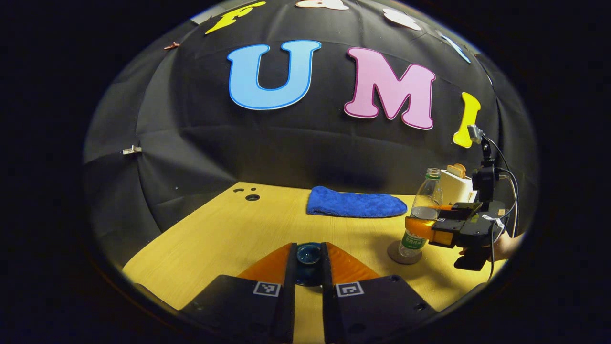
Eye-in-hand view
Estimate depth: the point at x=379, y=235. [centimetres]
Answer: ~34.3 cm
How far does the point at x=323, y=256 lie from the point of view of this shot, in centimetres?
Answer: ~11.2 cm
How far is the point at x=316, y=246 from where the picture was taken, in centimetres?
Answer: ~13.1 cm
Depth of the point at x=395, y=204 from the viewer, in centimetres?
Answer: ~43.8 cm
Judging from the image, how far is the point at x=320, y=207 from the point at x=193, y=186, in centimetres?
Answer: ~59.1 cm
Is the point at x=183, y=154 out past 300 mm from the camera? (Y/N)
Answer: Y
